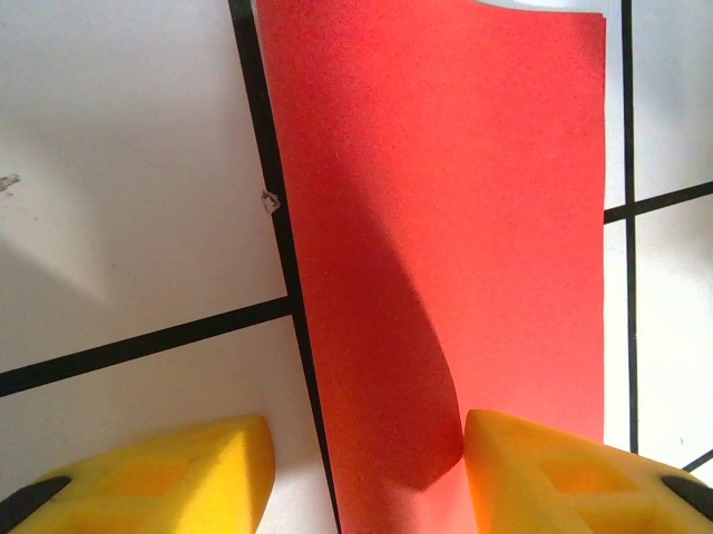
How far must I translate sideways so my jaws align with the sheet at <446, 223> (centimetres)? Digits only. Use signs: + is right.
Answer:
1.9
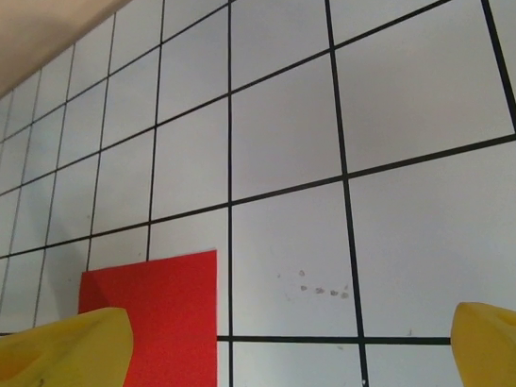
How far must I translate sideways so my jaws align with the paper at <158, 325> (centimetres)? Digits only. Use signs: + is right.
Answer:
-10.5
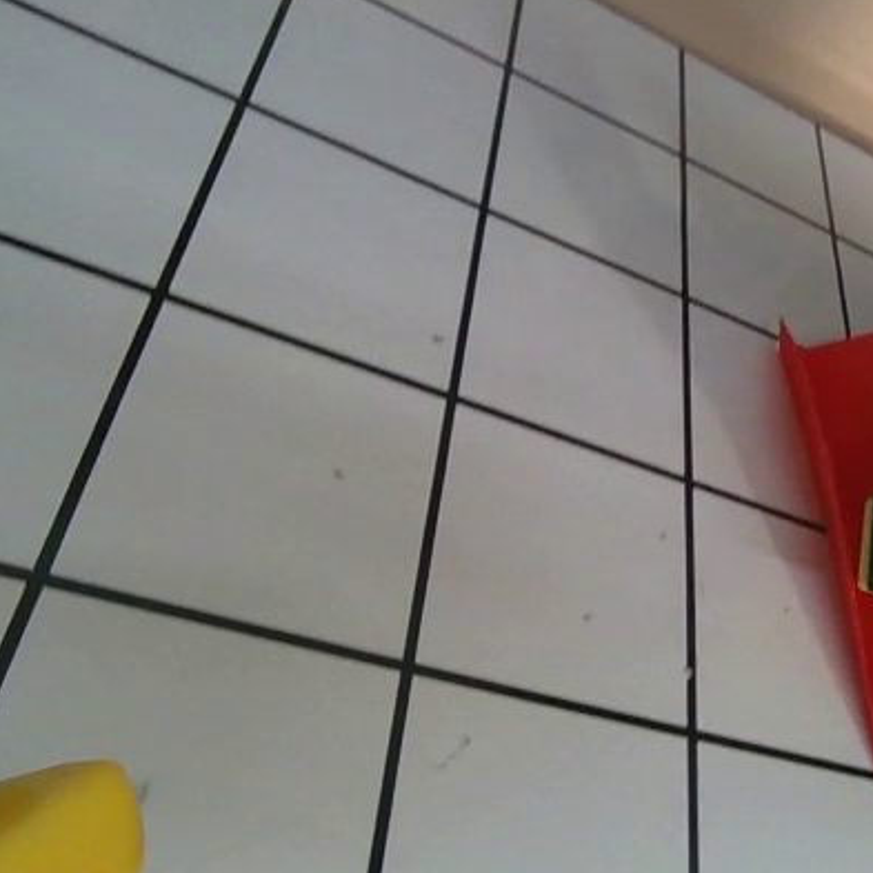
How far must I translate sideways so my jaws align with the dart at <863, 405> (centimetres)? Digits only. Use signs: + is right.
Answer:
13.7
